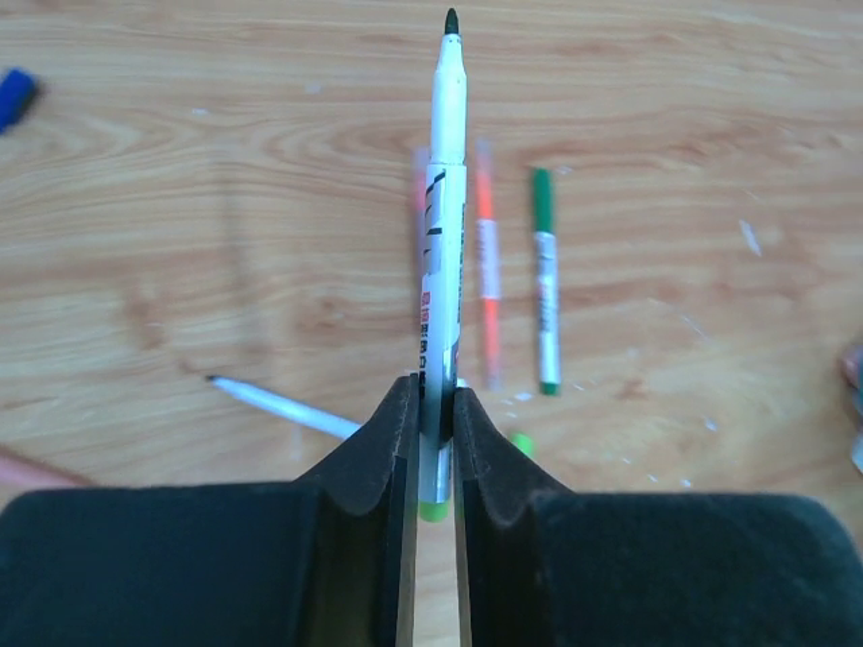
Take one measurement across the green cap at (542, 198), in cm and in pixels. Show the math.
Real span ≈ 4.1 cm
Edges: (542, 168), (544, 230)
Span in the image = sqrt((544 - 542)^2 + (230 - 168)^2) = 62 px
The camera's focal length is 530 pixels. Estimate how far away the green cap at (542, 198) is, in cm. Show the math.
Distance from the camera = focal length * real span / span in the image = 530 * 4.1 / 62 = 35.0 cm
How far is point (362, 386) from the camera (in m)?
0.288
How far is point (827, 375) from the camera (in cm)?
38.5
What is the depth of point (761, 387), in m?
0.366
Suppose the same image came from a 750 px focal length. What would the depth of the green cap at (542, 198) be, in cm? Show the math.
Distance from the camera = focal length * real span / span in the image = 750 * 4.1 / 62 = 49.6 cm
